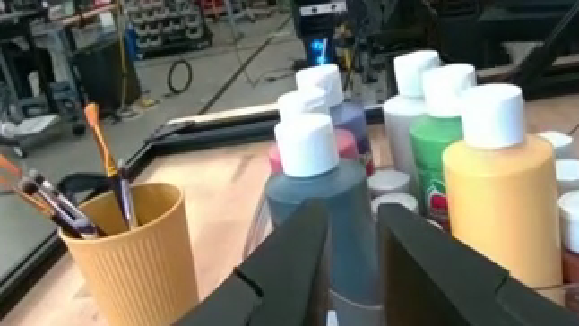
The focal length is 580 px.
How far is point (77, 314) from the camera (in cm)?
38.3
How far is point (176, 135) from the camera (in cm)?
64.6
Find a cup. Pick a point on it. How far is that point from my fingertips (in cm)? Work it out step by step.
Where the fingertips would meet: pixel (352, 225), depth ≈ 11.0 cm
Cup: pixel (137, 262), depth ≈ 36.5 cm
Forward = object depth - fingertip depth = 36.5 - 11.0 = 25.5 cm
Right of the fingertips ≈ -11.2 cm
Down from the fingertips ≈ 6.8 cm
Distance = √(forward² + right² + down²) = √(25.5² + (-11.2)² + 6.8²) = 28.7 cm
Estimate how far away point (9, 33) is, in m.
3.387
